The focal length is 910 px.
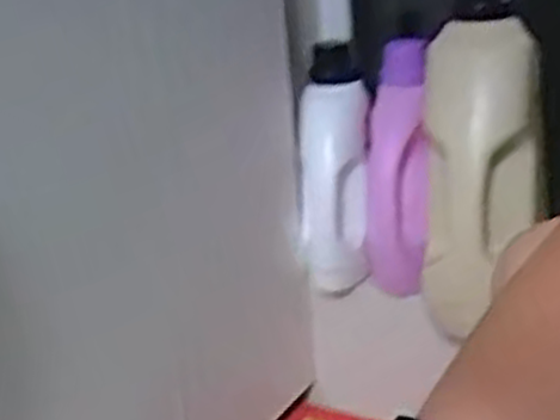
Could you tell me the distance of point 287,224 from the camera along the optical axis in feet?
4.049

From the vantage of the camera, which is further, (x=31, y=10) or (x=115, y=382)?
(x=115, y=382)

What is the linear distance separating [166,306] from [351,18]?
47.2 centimetres

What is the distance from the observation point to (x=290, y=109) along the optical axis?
1183 mm

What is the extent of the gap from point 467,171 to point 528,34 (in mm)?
167

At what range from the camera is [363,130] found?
1.133 metres

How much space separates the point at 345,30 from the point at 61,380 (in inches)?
23.58

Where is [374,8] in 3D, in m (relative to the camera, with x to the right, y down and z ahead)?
(0.135, -0.290, 1.308)

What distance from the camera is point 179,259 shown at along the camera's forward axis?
1.124 meters

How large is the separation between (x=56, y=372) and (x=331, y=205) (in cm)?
39.1

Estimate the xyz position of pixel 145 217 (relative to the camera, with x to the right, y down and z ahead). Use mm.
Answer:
(-157, 9, 1046)

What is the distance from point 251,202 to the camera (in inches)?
46.13

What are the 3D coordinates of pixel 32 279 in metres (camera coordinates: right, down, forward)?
(-0.275, 0.078, 0.995)

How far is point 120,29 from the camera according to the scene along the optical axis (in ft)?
2.785

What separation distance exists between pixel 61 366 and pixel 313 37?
53.0cm

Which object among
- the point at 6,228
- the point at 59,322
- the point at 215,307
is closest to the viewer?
the point at 6,228

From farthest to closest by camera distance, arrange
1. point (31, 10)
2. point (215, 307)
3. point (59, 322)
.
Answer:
1. point (215, 307)
2. point (59, 322)
3. point (31, 10)

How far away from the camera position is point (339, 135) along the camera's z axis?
1124mm

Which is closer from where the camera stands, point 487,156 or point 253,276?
point 487,156

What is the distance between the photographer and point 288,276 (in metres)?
1.273

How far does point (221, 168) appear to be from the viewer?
110.9cm

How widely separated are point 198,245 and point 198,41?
0.882 feet
